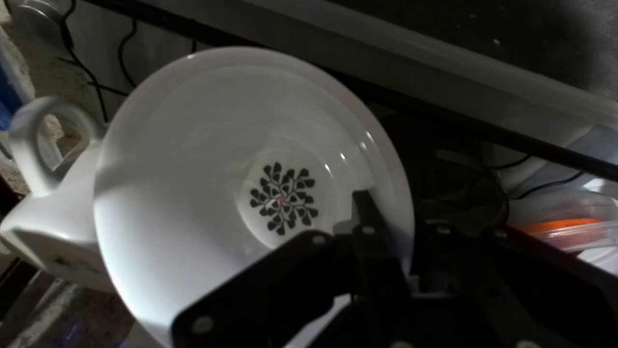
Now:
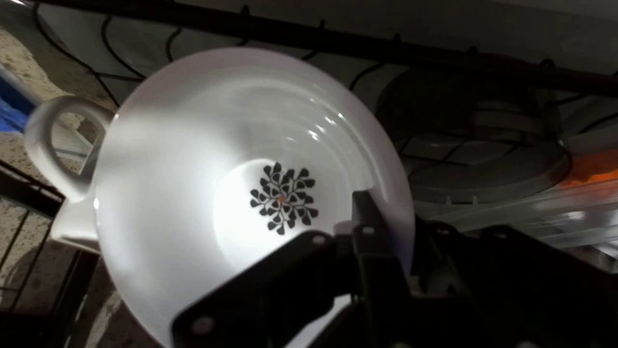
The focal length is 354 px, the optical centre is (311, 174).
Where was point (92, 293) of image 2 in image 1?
[13, 319]
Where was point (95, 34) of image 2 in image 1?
[112, 45]
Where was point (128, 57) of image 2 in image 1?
[135, 72]
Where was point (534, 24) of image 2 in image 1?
[480, 94]
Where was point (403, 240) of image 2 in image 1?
on the gripper
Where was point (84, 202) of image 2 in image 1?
[49, 198]
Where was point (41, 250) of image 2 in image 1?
out of view
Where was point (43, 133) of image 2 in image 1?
[32, 122]
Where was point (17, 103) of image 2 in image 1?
[7, 100]
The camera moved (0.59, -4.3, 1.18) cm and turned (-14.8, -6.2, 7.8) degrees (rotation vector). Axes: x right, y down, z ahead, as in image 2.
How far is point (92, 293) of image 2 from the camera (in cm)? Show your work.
Match in image 1: (13, 319)
Lens distortion: small
Without the rotation = (13, 319) rotated by (14.8, 6.2, -7.8) degrees = (105, 244)
Shift in y = 244 - 293 = -49 px
Pixels from centre = 244 - 174 = 70 px
Depth = (focal length · move down - pixels from centre · move ahead) / shift = (354 · (-4.3) - 70 · 1.18) / (-49) = (-1522.2 - 82.6) / (-49) = -1604.8 / (-49) = 32.8 cm
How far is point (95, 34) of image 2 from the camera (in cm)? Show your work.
Match in image 1: (112, 45)
Lens distortion: small
Without the rotation = (112, 45) rotated by (14.8, 6.2, -7.8) degrees = (116, -30)
Shift in y = -30 - 34 = -64 px
Pixels from centre = -30 - 174 = -204 px
Depth = (focal length · move down - pixels from centre · move ahead) / shift = (354 · (-4.3) - (-204) · 1.18) / (-64) = (-1522.2 - (-240.72)) / (-64) = -1281.48 / (-64) = 20.0 cm
